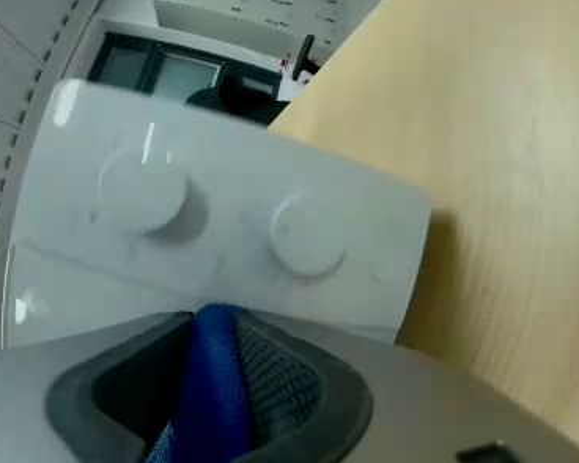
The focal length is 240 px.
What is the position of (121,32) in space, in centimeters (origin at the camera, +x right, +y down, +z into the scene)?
(-178.5, -232.3, 170.2)

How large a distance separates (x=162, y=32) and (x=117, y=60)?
2.414 feet

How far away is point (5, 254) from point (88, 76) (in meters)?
2.279

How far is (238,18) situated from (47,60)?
2.066 m

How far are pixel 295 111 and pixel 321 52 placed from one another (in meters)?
2.076

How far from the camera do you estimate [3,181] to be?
1.202 meters

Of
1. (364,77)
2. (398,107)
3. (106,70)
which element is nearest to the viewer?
(398,107)

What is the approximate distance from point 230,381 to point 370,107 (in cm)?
32.1

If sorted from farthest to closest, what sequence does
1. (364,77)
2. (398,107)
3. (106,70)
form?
(106,70)
(364,77)
(398,107)

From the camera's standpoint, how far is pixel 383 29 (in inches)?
10.79

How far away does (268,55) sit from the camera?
2.170 m

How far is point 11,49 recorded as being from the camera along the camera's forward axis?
0.725m

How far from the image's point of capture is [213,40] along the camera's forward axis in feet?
6.384

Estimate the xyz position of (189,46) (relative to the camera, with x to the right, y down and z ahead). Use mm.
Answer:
(-1013, -2115, 2054)

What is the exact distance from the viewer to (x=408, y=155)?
0.225 meters

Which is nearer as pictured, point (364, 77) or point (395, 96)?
point (395, 96)

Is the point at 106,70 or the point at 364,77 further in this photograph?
the point at 106,70

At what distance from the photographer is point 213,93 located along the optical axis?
998mm

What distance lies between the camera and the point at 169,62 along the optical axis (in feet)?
6.865

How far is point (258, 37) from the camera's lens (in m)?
1.870

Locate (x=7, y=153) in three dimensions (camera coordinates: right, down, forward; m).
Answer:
(-2.616, -0.673, 1.143)

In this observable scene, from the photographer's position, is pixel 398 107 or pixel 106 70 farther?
pixel 106 70

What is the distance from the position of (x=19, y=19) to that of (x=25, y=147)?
49.50 inches
